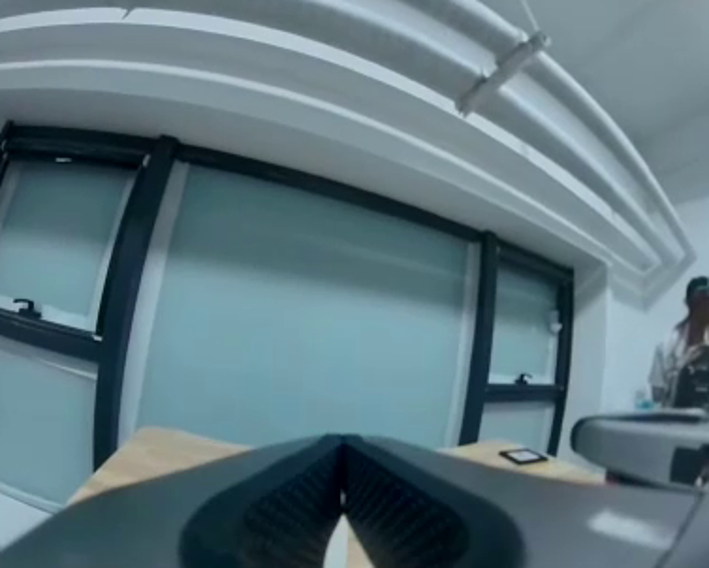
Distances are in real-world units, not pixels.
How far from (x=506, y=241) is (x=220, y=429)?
72.57 inches

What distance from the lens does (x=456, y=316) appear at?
5.014 ft

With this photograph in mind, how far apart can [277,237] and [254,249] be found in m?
0.113

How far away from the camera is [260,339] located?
1138mm

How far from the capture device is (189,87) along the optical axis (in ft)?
2.707

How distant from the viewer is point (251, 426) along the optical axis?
1066mm

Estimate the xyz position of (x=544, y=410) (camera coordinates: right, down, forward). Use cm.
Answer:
(138.1, 89.6, 174.0)

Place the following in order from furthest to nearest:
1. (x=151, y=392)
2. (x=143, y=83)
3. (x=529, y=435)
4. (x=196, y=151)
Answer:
(x=529, y=435)
(x=196, y=151)
(x=151, y=392)
(x=143, y=83)

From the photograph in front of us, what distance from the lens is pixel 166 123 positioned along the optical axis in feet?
3.016

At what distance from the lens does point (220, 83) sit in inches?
34.44

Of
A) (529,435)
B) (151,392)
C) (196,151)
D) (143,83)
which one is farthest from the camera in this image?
(529,435)

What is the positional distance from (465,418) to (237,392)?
1.180 meters

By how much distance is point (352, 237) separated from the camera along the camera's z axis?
1.362 m

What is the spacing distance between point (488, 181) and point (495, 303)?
2.459 feet

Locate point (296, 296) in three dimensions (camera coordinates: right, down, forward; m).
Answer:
(-0.255, 0.052, 1.221)

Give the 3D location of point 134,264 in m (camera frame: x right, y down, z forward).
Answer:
(-0.826, -0.083, 0.899)

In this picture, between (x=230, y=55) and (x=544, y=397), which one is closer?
(x=230, y=55)

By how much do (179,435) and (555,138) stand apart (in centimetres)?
176.9

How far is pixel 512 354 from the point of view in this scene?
65.80 inches

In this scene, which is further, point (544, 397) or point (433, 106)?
point (544, 397)

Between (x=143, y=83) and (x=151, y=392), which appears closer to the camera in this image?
(x=143, y=83)

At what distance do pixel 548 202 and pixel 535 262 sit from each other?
0.438 meters

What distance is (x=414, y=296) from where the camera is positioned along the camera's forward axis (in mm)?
1446
